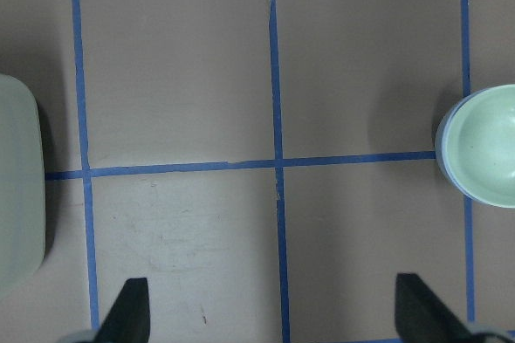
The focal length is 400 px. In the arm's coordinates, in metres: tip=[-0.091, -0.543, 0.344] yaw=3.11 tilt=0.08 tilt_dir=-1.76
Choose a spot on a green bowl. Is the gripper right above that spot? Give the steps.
Green bowl: at (475, 138)
Where the gripper would land: (244, 178)
Gap right in the image ≈ 0.287 m
Gap up in the image ≈ 0.047 m
Image right, in the arm's axes = (cos(yaw), sin(yaw)) = (cos(3.11), sin(3.11)) = (-1.000, 0.032)
Image up, in the arm's axes = (-sin(yaw), cos(yaw)) = (-0.032, -1.000)
Move = gap right × image right + gap up × image up = 0.287 × (-1.000, 0.032) + 0.047 × (-0.032, -1.000) = (-0.289, -0.038) m
Goal = tip + move = (-0.091, -0.543) + (-0.289, -0.038) = (-0.380, -0.581) m
Length of the move = √((-0.289)² + (-0.038)²) = 0.291 m
Lined up (within 0.02 m)? 0.291 ≥ 0.02, so no
